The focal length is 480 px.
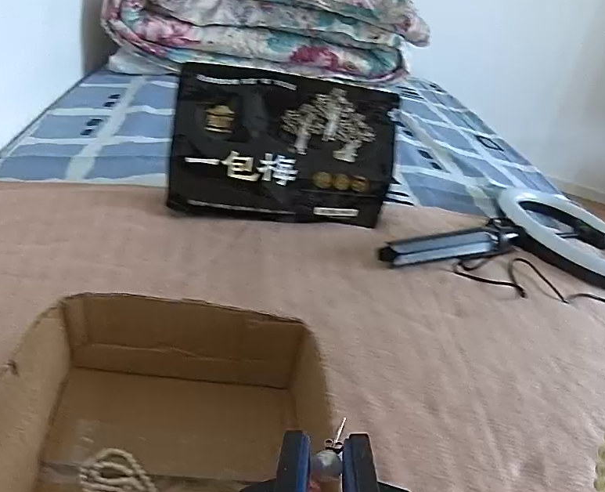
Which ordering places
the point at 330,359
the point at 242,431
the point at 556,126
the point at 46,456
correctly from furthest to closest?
the point at 556,126, the point at 330,359, the point at 242,431, the point at 46,456

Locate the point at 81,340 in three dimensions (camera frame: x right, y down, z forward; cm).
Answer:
(-14.6, 5.7, 28.9)

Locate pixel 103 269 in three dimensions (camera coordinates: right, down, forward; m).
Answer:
(-0.174, 0.016, 0.398)

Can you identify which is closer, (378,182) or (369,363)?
(369,363)

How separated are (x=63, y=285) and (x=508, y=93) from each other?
1.72 m

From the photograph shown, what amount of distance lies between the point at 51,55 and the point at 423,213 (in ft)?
2.41

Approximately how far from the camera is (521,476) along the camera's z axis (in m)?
0.29

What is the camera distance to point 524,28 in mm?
1512

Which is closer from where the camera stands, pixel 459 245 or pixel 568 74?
pixel 459 245

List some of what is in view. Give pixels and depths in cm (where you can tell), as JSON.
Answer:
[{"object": "black bag", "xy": [281, 151], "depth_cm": 48.9}, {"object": "small grey earring", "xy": [325, 461]}, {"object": "pink blanket", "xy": [478, 339], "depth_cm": 40.8}, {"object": "cardboard box", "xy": [165, 332], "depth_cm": 29.2}]

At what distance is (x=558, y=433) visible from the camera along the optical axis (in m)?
0.32

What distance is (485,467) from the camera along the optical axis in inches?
11.40

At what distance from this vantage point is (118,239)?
0.44 meters

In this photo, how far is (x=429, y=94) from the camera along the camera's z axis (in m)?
1.37

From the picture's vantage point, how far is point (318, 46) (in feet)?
3.50

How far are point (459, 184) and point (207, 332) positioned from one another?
580 mm

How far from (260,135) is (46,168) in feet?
1.01

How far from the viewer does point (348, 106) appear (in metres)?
0.49
